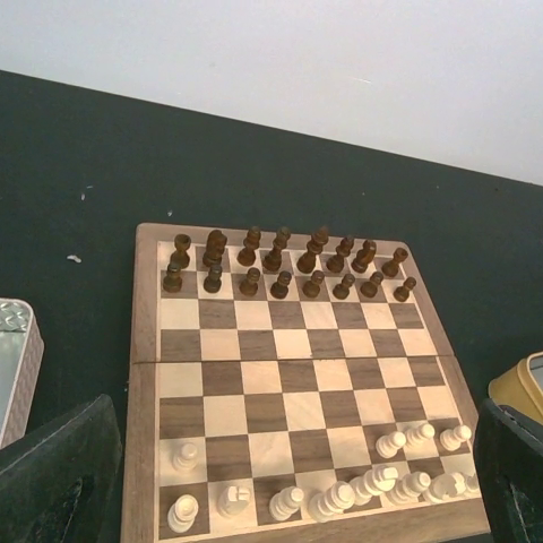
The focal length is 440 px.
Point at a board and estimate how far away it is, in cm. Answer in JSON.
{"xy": [285, 389], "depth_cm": 34.8}
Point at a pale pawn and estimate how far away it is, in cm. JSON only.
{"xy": [285, 503], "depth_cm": 27.2}
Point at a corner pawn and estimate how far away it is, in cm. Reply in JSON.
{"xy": [456, 436], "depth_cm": 35.2}
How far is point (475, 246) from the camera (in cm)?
57.5
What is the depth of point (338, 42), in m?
0.56
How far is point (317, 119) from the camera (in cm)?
64.2
